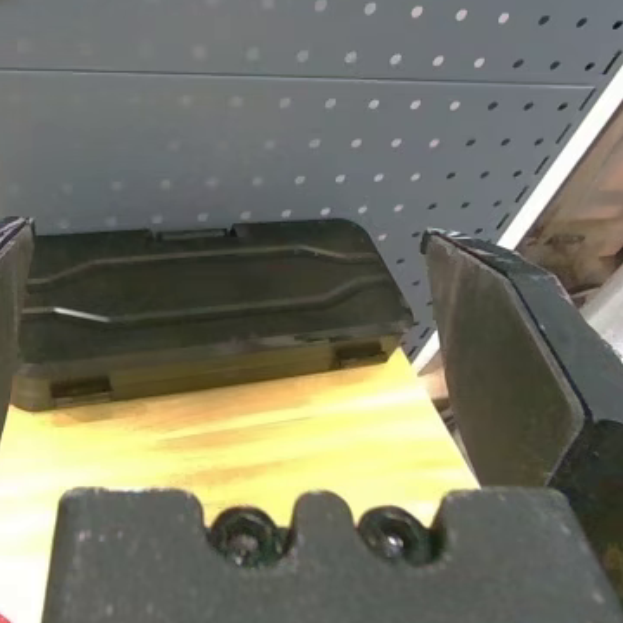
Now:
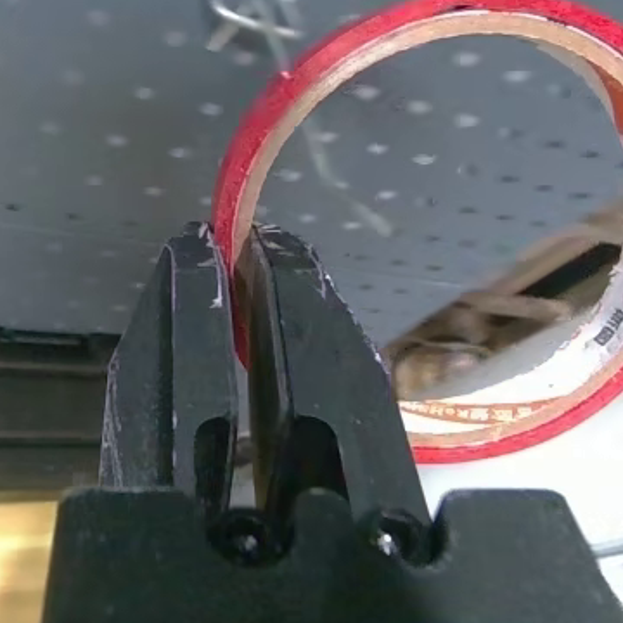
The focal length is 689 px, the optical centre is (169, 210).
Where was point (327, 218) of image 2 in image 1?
[438, 10]
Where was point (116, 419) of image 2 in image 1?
on the gripper
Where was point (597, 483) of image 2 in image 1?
out of view
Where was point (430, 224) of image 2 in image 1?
[539, 1]
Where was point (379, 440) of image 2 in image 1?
on the gripper
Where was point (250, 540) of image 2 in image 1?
on the gripper
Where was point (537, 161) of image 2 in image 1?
out of view
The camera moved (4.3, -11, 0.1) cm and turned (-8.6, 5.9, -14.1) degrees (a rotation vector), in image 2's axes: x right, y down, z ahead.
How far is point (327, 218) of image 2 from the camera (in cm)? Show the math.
In image 1: (438, 10)
Lens distortion: small
Without the rotation = (438, 10) rotated by (8.6, -5.9, 14.1) degrees = (424, -31)
Shift in y = -31 − 218 = -249 px
Pixels from centre = -31 − 210 = -241 px
Depth = (focal length × move down − pixels from centre × move ahead) ÷ shift = (689 × (-11) − (-241) × 0.1) ÷ (-249) = (-7579 − (-24.1)) ÷ (-249) = -7554.9 ÷ (-249) = 30.3 cm
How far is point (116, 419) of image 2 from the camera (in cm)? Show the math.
In image 1: it moves with the camera, so can't triangulate
Depth by eye ≈ 8.7 cm
